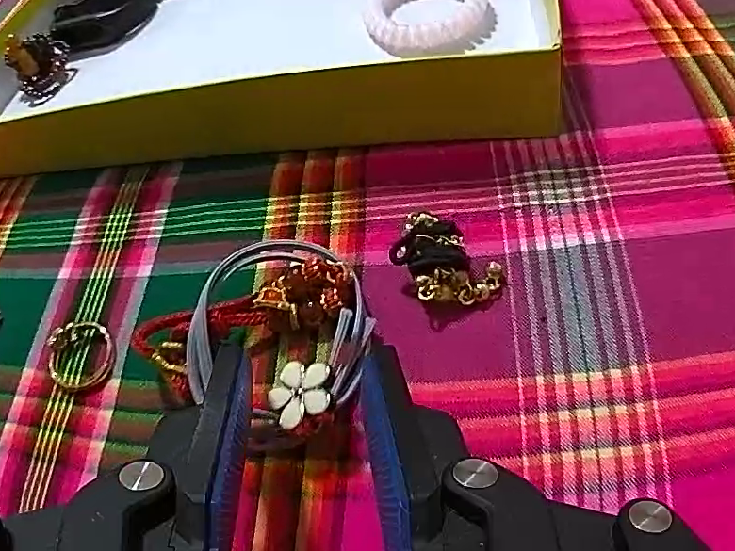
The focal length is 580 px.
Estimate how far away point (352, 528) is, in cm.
11.5
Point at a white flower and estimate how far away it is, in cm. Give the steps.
Pixel: (298, 393)
Opposite edges: (298, 361), (300, 423)
Apparent span = √((300 − 298)² + (423 − 361)²) = 62 px
Real span ≈ 1.4 cm
Depth = focal length × real span ÷ apparent span = 580 × 1.4 ÷ 62 = 13.1 cm
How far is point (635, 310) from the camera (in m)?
0.126
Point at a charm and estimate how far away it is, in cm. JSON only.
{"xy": [41, 61], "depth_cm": 28.2}
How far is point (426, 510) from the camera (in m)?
0.068
